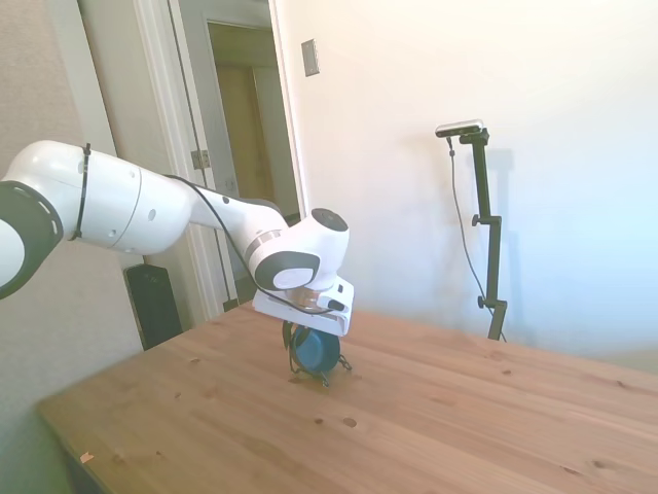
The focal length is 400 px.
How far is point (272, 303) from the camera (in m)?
0.794
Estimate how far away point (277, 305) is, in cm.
79.5
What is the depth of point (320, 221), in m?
0.661
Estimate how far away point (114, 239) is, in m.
0.466
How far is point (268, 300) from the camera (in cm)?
79.1
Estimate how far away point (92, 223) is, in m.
0.442
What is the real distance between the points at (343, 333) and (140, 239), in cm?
45.0
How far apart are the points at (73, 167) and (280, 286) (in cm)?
33.4
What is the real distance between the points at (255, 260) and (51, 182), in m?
0.296
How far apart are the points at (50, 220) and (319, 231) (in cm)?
36.6
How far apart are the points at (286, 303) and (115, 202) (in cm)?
40.9
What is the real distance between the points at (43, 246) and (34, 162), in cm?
9.7
